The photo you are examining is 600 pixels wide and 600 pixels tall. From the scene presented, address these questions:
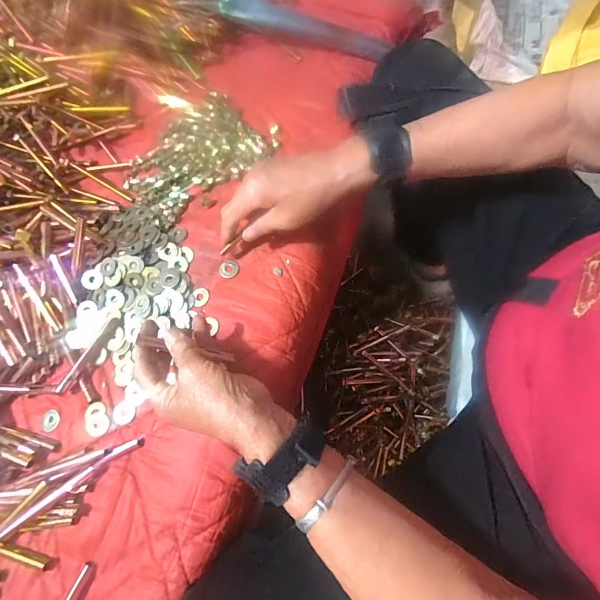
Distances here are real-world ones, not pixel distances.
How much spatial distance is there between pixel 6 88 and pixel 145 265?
13.63 inches

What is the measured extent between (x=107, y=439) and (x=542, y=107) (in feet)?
1.596

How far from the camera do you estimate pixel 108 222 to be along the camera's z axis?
18.34 inches

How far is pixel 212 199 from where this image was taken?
46.2 cm

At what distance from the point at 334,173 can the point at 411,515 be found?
288 millimetres

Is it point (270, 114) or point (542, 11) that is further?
point (542, 11)

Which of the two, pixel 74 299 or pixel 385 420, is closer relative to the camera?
pixel 74 299

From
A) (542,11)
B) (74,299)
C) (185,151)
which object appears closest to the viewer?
(74,299)

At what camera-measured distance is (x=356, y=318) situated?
0.698 meters

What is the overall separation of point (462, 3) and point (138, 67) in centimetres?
93.4

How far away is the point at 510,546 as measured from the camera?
0.308 metres

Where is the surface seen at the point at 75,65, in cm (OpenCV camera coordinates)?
(-31.3, -32.7, 52.1)

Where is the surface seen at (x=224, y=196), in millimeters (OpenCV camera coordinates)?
(-93, -127, 460)

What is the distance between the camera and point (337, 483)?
27.2 cm

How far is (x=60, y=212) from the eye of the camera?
0.451m

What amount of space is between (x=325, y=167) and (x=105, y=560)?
1.322 feet

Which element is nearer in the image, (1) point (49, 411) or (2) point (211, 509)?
(2) point (211, 509)

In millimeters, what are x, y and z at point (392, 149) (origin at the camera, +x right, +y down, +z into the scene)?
(81, -132, 328)

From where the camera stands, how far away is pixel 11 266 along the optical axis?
0.420m

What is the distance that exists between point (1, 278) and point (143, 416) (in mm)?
228

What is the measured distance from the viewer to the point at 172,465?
0.350 meters

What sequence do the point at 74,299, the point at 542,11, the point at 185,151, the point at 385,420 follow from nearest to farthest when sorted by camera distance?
the point at 74,299, the point at 185,151, the point at 385,420, the point at 542,11

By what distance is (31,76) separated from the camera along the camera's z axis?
1.716ft
